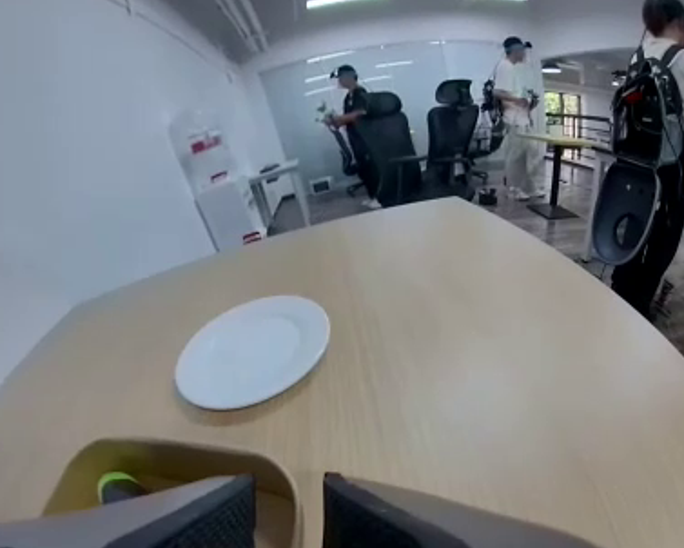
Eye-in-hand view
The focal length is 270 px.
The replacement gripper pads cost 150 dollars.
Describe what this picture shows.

A white plate and an open bin sit on a light wood table in front of a gripper, with people and black office chairs in the room behind.

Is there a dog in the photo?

No, there is no dog in the photo.

What's the depth to the point at (142,195)? Report lengths in centimeters. Reply in plain English.

In camera coordinates, the point at (142,195) has a depth of 99.6 cm.

Give me the depth of the point at (185,378). Report lengths in centimeters. Reply in plain English.

In camera coordinates, the point at (185,378) has a depth of 20.4 cm.

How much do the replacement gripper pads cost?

150 dollars

Which one is closer to the lens, the plate at (253,351) or the point at (492,394), in this image? Reply in plain English.

Between the plate at (253,351) and the point at (492,394), the lens is nearest to the point at (492,394).

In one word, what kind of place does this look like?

Office

